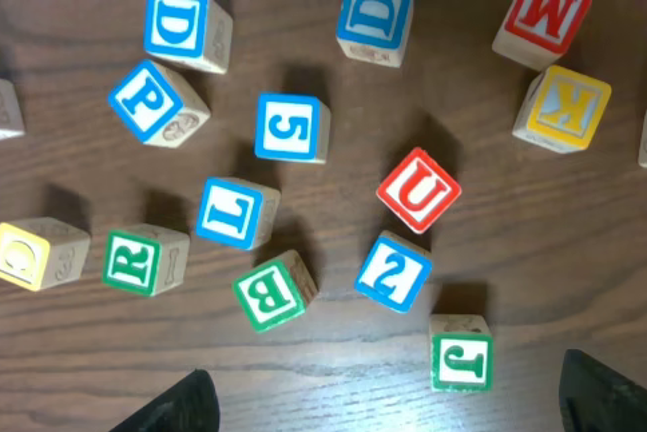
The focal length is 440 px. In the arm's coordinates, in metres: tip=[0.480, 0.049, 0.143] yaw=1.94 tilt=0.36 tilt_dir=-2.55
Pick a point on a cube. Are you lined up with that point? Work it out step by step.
Cube: at (159, 107)
Spot straight below the gripper: (395, 292)
Error right in the image ≈ -0.116 m
Error up in the image ≈ 0.090 m
Image right, in the arm's axes = (cos(yaw), sin(yaw)) = (cos(1.94), sin(1.94)) = (-0.361, 0.933)
Image up, in the arm's axes = (-sin(yaw), cos(yaw)) = (-0.933, -0.361)
Move = error right * image right + error up * image up = -0.116 * (-0.361, 0.933) + 0.090 * (-0.933, -0.361) = (-0.042, -0.141) m
Goal = tip + move = (0.480, 0.049) + (-0.042, -0.141) = (0.438, -0.092) m
Distance to move = sqrt((-0.042)^2 + (-0.141)^2) = 0.147 m
Lined up (within 0.02 m)? 0.147 >= 0.02, so no
